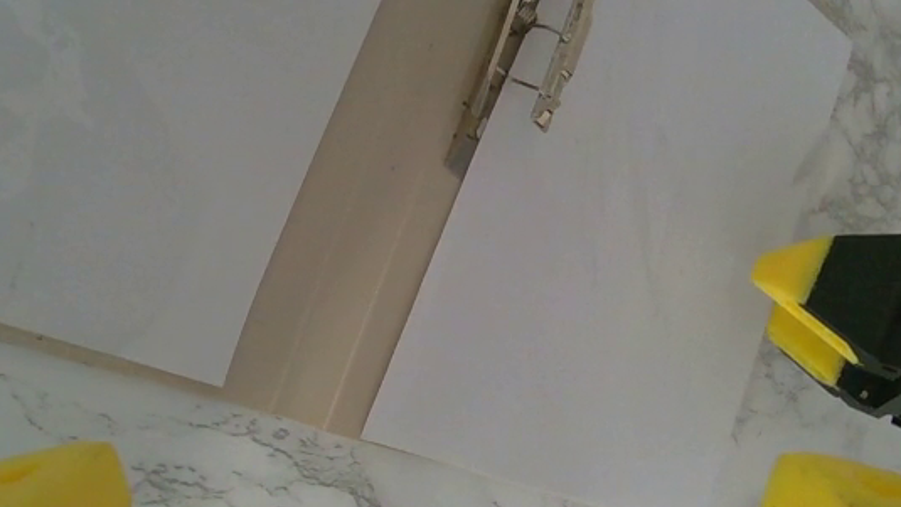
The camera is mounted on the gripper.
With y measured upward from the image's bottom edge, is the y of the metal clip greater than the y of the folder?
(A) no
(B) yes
B
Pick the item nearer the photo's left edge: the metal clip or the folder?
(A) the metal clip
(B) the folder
B
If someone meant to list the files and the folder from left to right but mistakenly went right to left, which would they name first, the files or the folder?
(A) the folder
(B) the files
B
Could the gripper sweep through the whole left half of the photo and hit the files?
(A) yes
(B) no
B
